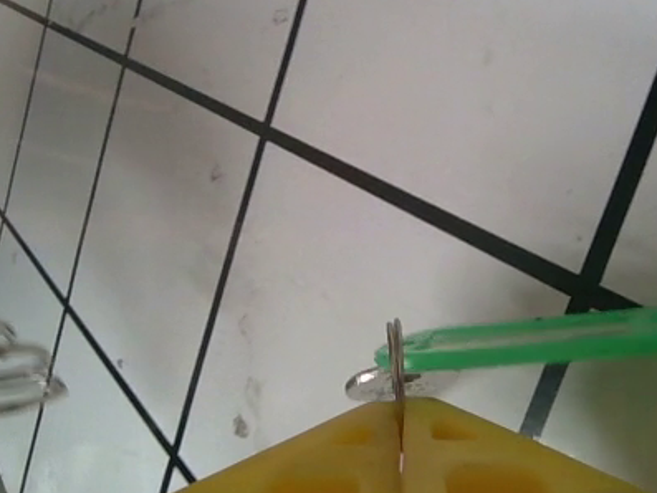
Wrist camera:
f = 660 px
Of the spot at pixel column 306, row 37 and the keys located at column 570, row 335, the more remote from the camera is the spot at pixel column 306, row 37.
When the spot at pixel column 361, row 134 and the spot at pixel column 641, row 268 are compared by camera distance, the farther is the spot at pixel column 361, row 134.
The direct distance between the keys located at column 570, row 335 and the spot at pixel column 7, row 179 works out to three hundred twenty-two millimetres.
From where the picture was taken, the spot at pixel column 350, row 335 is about one hundred forty-seven millimetres away.
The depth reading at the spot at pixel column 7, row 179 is three hundred forty-four millimetres.
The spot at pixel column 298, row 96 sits one hundred sixty-six millimetres from the camera.
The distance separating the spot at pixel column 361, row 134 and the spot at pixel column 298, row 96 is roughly twenty-seven millimetres.
